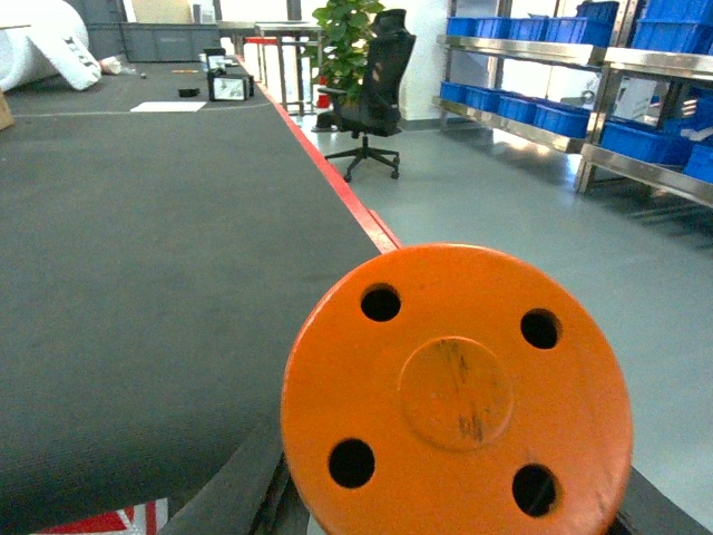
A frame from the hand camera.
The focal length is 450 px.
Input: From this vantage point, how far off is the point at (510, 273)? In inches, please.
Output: about 2.8 inches
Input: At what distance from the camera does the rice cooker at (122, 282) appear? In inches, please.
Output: This photo doesn't show any rice cooker.
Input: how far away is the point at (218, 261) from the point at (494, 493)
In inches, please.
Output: about 22.6 inches
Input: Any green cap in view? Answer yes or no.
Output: no
